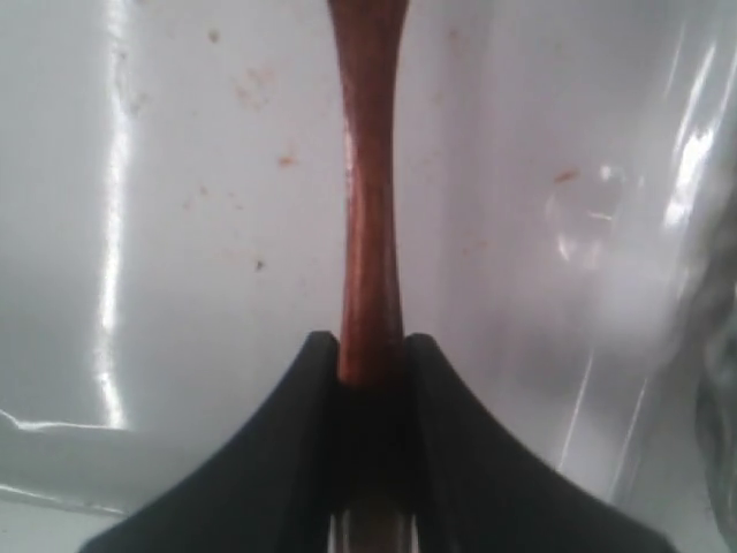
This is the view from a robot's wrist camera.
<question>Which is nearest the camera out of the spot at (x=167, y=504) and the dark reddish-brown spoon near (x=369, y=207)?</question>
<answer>the spot at (x=167, y=504)</answer>
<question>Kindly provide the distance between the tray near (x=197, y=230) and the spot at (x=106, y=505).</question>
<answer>0.086 meters</answer>
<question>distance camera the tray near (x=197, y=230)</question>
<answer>0.147 meters</answer>
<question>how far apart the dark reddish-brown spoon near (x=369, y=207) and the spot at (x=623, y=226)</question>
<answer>0.077 meters</answer>
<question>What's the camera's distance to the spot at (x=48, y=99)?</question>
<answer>0.141 meters</answer>
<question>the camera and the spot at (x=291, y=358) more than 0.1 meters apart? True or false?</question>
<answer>true</answer>
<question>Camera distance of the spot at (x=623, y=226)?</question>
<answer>0.144 meters</answer>
